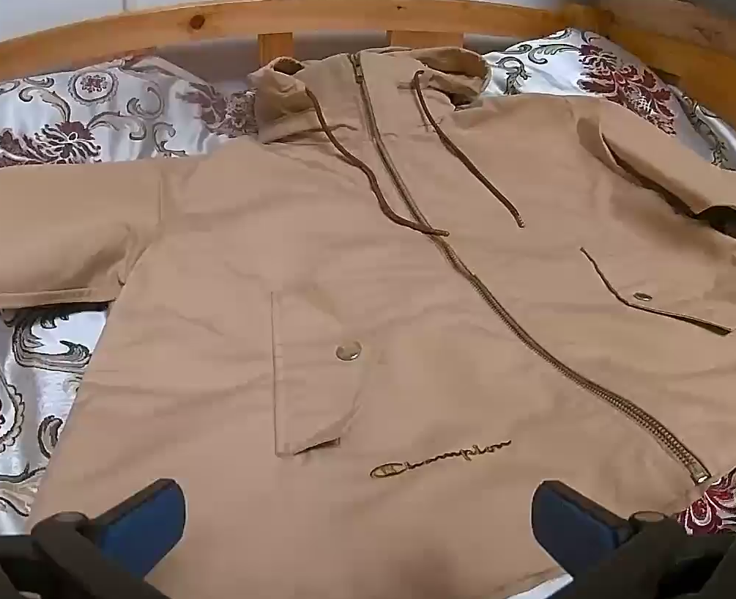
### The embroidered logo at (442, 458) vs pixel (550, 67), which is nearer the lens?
the embroidered logo at (442, 458)

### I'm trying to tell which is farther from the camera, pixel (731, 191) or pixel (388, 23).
pixel (388, 23)

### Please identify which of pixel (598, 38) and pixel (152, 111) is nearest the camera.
pixel (152, 111)

